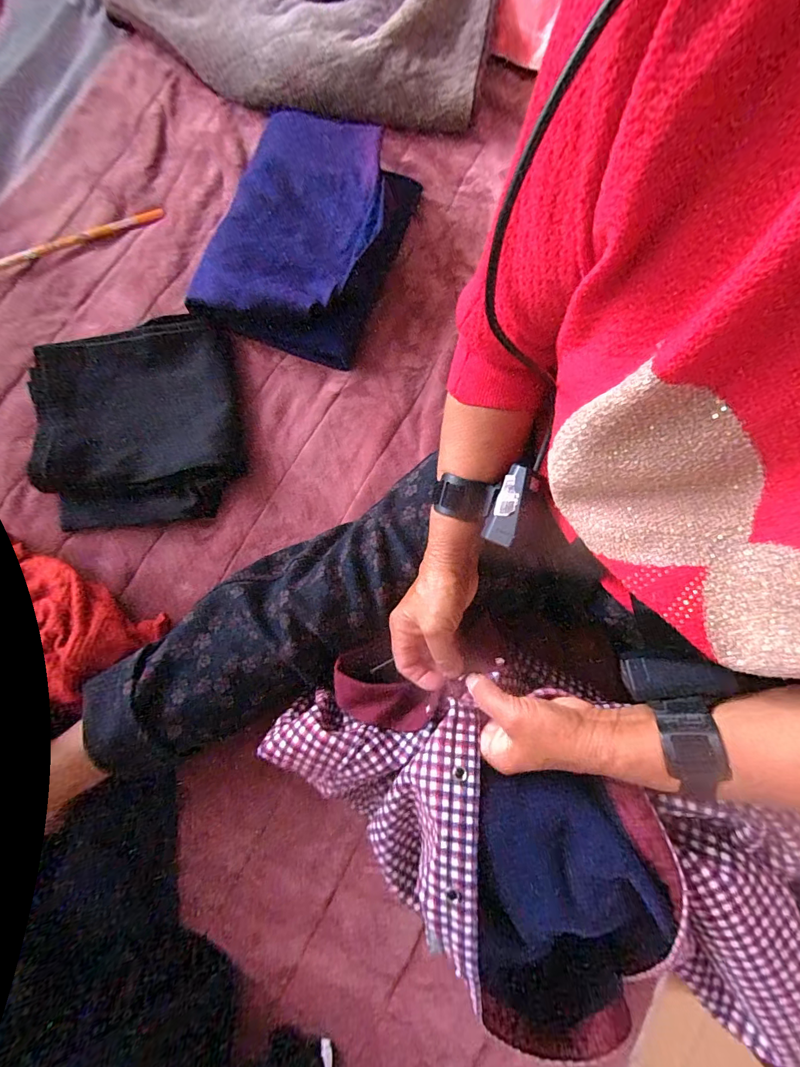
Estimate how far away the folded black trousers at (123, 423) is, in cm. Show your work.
Edges: (28, 459), (247, 459)
True span: about 28.5 cm
Span in the image = 247 - 28 = 219 px
Focal length: about 420 px
Depth = focal length * true span / span in the image = 420 * 28.5 / 219 = 54.7 cm
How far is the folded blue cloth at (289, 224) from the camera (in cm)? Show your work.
Edges: (354, 123), (262, 343)
True span: about 33.6 cm
Span in the image = sqrt((354 - 262)^2 + (343 - 123)^2) = 238 px
Depth = focal length * true span / span in the image = 420 * 33.6 / 238 = 59.3 cm
